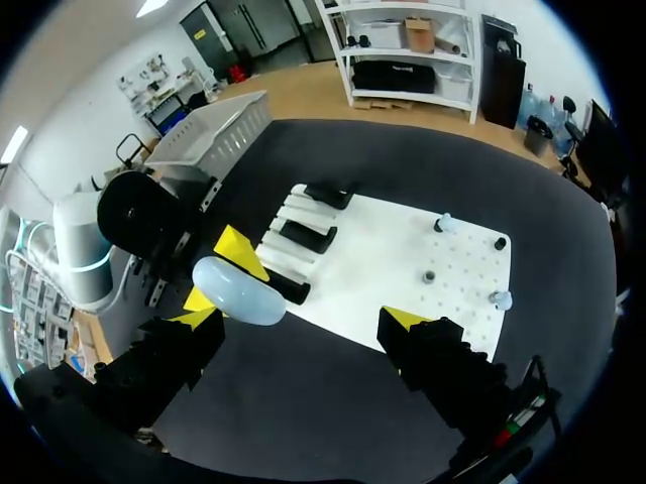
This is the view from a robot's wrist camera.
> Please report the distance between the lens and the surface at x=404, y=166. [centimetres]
Close to 26.5 centimetres.
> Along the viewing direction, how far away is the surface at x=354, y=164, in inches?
It's roughly 11.6 inches from the lens.
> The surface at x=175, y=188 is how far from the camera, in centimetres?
It's 44.6 centimetres away.
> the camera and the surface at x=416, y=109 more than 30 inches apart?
Yes.
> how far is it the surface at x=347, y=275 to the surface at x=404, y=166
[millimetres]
roughly 173 millimetres
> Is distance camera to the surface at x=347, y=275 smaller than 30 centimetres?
Yes.
